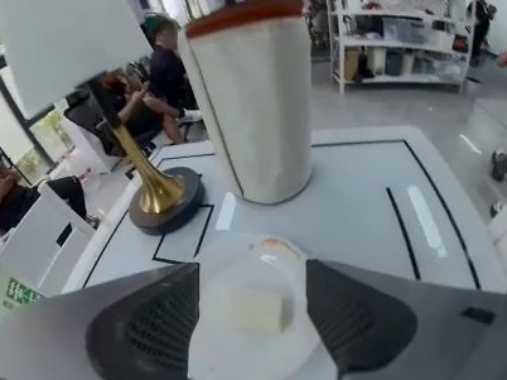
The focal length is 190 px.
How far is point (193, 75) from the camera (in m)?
0.175
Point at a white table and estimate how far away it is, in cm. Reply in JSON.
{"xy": [385, 190], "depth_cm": 23.6}
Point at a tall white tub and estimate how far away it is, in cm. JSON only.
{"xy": [254, 101], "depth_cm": 17.2}
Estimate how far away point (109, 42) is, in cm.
12.5
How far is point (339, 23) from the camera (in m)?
1.729
